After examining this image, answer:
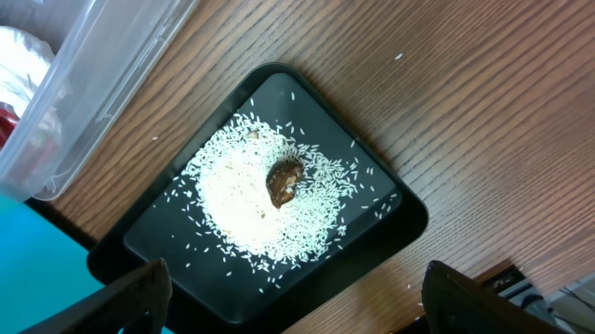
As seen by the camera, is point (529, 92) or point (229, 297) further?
point (229, 297)

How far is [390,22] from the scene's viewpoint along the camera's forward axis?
232 mm

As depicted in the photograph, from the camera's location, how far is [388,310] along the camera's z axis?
0.34 meters

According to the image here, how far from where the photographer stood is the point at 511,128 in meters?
0.26

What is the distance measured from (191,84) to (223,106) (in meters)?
0.03

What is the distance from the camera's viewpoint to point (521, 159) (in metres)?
0.27

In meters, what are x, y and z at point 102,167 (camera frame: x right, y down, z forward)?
(-0.186, 0.001, 0.291)

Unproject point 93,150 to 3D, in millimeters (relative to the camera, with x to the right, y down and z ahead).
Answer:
(-187, -14, 278)

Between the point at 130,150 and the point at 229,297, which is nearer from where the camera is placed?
the point at 130,150

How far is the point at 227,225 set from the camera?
0.989 feet

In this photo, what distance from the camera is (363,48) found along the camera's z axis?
0.24 metres

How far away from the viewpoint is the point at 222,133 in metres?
0.27

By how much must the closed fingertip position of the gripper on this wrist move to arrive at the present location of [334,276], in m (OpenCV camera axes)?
(0.039, 0.075, 0.203)

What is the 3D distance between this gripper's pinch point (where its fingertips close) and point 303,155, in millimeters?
181

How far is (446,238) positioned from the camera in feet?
0.98

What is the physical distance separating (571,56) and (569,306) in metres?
0.26

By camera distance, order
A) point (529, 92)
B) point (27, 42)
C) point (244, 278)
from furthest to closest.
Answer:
1. point (244, 278)
2. point (529, 92)
3. point (27, 42)

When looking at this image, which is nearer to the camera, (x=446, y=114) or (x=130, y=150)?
(x=446, y=114)

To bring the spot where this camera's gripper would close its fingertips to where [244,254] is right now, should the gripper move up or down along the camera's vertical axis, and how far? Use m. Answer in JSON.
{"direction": "down", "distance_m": 0.058}

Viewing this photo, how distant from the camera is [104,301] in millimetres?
66

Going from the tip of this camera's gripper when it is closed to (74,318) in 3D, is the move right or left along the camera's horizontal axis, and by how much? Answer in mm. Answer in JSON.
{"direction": "left", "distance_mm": 43}

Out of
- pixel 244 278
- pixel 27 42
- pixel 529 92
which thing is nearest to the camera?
pixel 27 42

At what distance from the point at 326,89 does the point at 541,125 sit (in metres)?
0.19

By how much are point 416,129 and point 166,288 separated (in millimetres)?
232

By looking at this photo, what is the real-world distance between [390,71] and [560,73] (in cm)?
13.4

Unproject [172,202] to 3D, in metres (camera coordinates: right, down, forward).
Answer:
(-0.121, 0.036, 0.297)

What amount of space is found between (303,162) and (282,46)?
0.10 m
